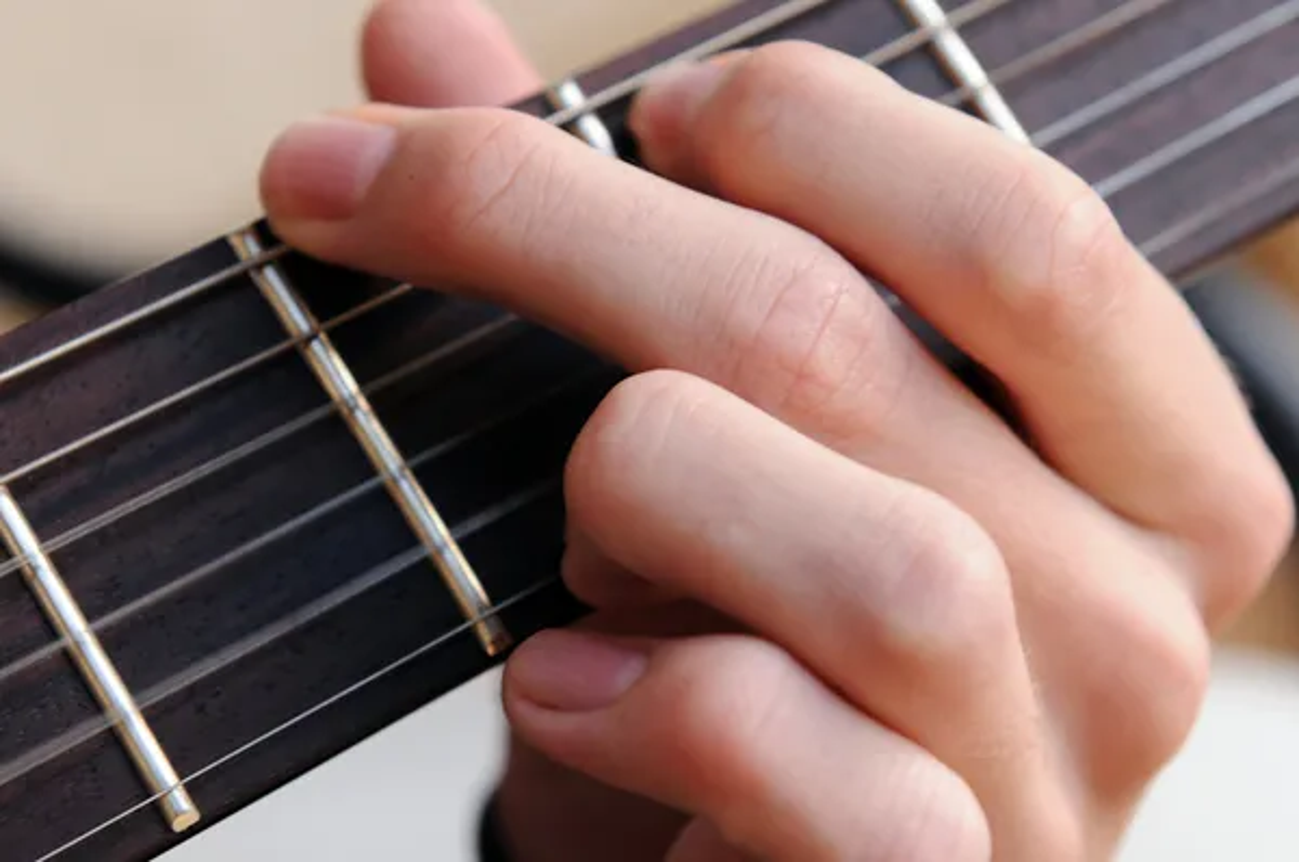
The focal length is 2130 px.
From end to end, how long is the fret marker at (x=375, y=442)? I need it in centimetres.

4.7

